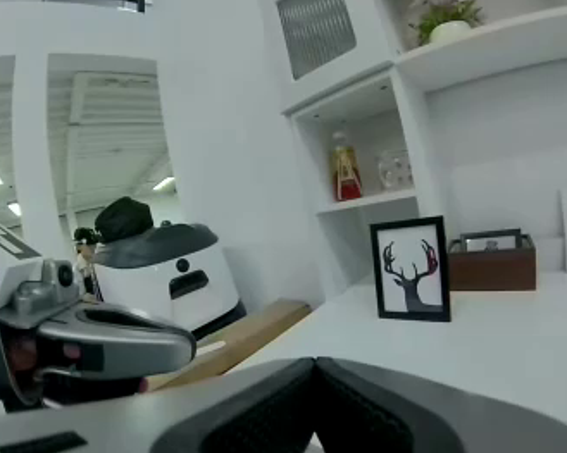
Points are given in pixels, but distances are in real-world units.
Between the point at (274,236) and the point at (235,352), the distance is 19.3 inches.
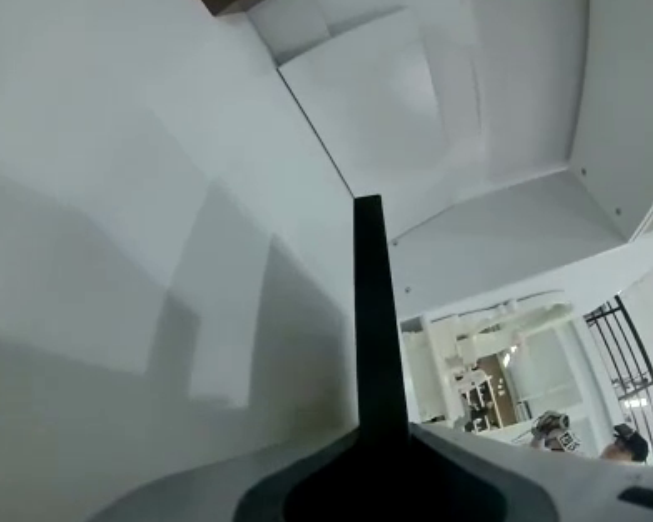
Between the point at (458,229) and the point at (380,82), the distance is 13.0 inches.
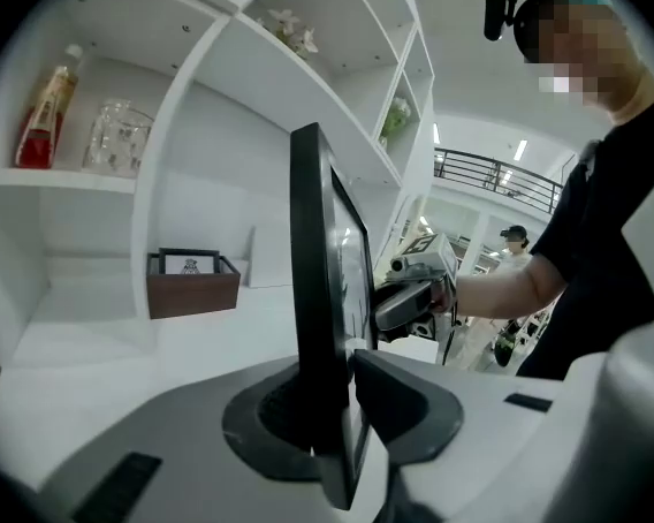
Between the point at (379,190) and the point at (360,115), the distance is 13.0 inches.
